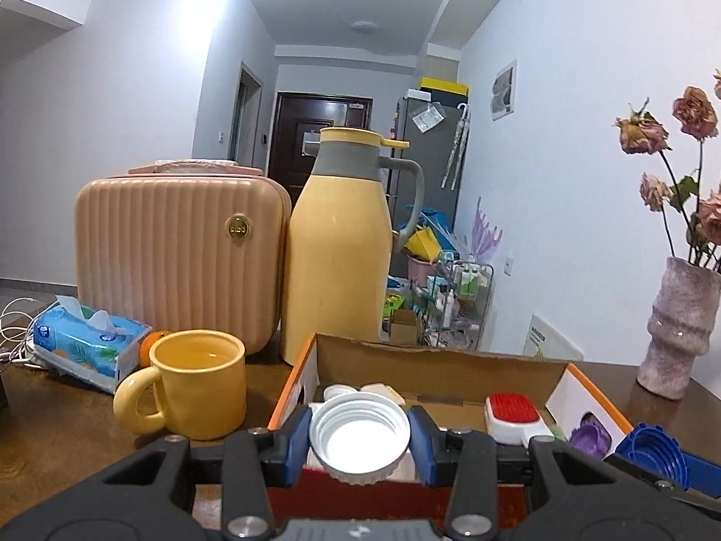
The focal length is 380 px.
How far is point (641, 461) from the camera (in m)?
0.160
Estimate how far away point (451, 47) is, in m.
2.909
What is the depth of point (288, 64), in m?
3.848
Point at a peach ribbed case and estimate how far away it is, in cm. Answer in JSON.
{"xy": [158, 257], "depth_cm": 42.7}
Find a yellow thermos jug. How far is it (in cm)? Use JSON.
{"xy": [341, 243], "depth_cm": 44.3}
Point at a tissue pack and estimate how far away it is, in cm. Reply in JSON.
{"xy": [90, 345], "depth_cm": 34.1}
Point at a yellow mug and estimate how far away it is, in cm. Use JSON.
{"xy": [198, 357], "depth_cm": 38.2}
